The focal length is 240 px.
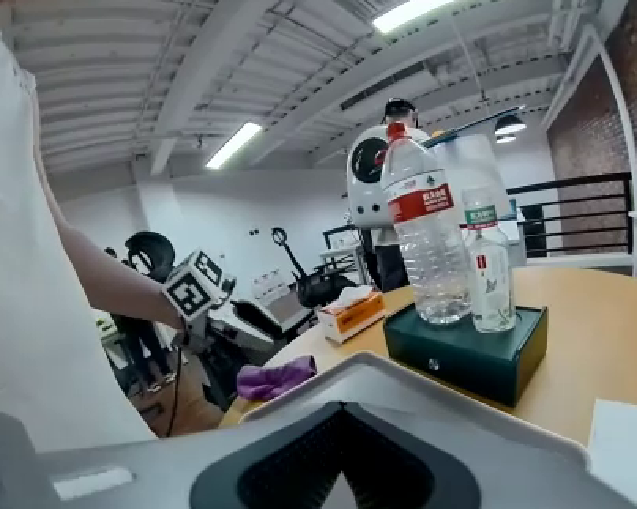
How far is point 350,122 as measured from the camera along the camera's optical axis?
4124 mm

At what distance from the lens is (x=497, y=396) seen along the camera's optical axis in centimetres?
21.6

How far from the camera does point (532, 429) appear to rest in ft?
0.47

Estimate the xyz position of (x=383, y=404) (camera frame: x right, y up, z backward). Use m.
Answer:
(0.091, -0.214, -0.290)

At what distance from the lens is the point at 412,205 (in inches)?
12.83

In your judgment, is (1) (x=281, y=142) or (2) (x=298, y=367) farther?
(1) (x=281, y=142)

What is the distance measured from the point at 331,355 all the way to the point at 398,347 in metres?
0.17

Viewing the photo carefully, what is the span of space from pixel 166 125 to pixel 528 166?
226.32 inches

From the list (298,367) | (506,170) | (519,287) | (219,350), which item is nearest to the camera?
(298,367)

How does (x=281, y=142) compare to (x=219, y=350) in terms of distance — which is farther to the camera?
(x=281, y=142)

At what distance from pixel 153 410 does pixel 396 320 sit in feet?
8.60

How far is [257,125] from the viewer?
266.6 centimetres

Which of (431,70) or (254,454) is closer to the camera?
(254,454)

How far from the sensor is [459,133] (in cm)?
38.0

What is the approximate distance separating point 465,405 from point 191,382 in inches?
106.64

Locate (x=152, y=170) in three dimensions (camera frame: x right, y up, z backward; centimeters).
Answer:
(-246.1, 127.7, -316.2)

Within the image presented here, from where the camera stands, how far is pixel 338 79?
282.5 centimetres

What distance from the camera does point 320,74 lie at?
2.74 m

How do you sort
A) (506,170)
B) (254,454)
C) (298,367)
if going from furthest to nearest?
(506,170), (298,367), (254,454)

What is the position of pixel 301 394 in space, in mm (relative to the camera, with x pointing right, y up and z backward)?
(-32, -235, -360)

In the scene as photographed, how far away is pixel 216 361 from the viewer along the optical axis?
0.89 metres

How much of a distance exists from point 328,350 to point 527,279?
1.866 feet

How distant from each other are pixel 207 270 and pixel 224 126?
12.341ft
